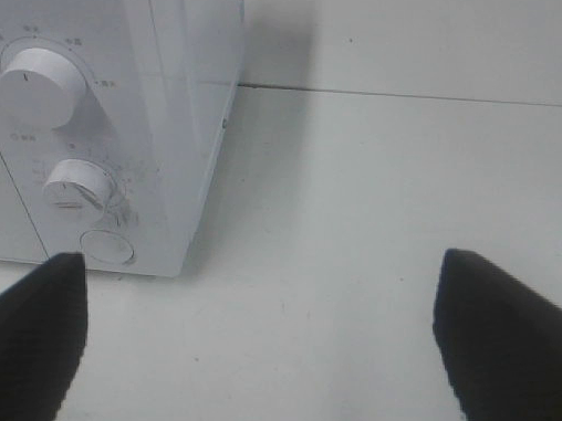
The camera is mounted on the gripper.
If the camera had to face the microwave at 76,28 squarely, which way would it rotate, left or right?
A: left
B: right
A
Which side of the frame, left or right, holds the microwave at 76,28?
A: right
B: left
B
